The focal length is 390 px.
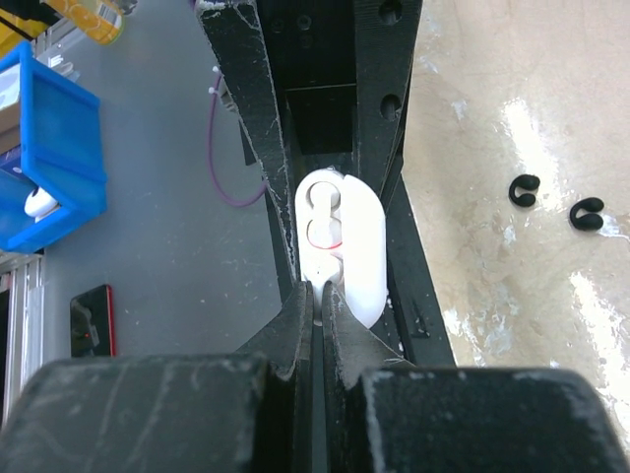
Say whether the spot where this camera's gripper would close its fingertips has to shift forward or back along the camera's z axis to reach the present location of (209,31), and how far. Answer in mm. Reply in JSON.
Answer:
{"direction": "back", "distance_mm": 19}

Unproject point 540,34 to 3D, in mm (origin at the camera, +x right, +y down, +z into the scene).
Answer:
(198, -188, 347)

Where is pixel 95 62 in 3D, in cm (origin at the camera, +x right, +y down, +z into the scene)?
(-37.5, -29.7, 63.2)

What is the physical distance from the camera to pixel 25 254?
58.3 cm

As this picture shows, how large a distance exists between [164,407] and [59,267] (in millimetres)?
656

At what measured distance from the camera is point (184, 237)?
47.2 cm

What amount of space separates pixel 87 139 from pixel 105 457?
64.0cm

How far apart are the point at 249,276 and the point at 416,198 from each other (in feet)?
0.634

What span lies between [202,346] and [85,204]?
25.7cm

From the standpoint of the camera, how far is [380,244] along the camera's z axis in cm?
14.4

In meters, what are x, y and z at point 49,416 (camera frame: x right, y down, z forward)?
(-0.022, 0.014, 0.031)

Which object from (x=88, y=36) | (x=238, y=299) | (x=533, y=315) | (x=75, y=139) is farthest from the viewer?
(x=88, y=36)

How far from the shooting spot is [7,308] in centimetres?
60.2

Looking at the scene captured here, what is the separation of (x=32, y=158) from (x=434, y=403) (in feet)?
1.839

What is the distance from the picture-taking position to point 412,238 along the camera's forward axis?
1.182 feet

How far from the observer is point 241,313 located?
1.360 feet

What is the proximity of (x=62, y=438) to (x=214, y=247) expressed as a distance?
0.433m

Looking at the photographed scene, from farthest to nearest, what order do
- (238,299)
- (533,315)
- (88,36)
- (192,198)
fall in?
(88,36) > (192,198) > (238,299) > (533,315)

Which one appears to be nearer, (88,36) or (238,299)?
(238,299)

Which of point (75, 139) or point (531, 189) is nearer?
point (531, 189)

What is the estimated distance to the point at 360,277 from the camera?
0.474ft

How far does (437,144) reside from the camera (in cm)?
36.8

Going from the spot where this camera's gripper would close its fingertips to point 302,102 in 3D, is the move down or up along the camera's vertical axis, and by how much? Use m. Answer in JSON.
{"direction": "up", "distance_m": 0.082}

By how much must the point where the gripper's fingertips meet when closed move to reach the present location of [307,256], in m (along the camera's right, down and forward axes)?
(-0.005, -0.012, 0.010)

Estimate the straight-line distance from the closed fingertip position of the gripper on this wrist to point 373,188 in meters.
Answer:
0.046

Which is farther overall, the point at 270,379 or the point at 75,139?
the point at 75,139

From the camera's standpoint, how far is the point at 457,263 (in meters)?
0.339
